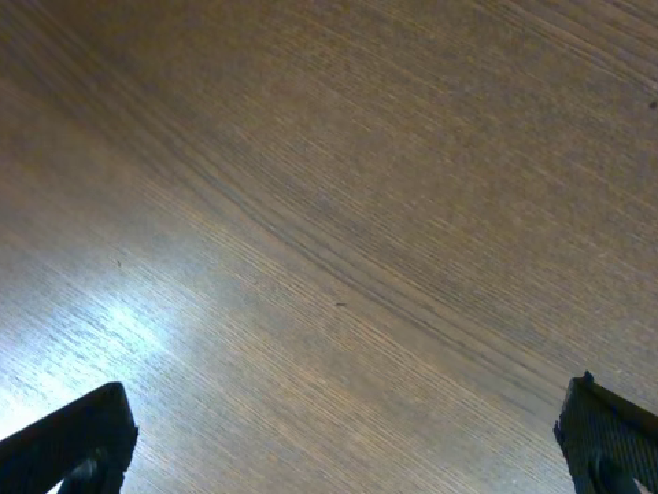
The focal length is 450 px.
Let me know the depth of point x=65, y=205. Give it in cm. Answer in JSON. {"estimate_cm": 31.4}
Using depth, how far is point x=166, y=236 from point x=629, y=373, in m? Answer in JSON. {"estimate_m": 0.280}
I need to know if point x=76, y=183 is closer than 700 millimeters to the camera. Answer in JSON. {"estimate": true}
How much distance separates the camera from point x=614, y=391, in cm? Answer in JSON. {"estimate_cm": 22.5}
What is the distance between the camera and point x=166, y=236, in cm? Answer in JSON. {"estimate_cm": 29.3}
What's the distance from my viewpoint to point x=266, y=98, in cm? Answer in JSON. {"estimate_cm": 26.5}
